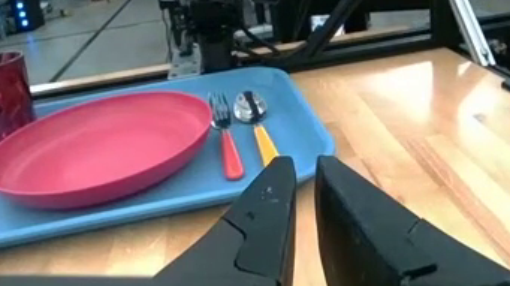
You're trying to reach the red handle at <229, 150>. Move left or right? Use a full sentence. Horizontally, the red handle at <229, 150> is offset from the gripper to the left.
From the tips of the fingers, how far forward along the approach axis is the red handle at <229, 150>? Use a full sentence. The axial distance from the jaws to the red handle at <229, 150> is 377 millimetres.
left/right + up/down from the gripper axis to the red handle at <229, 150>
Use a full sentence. The alignment correction needed for the red handle at <229, 150> in the end effector's frame is 42 millimetres left and 173 millimetres down.
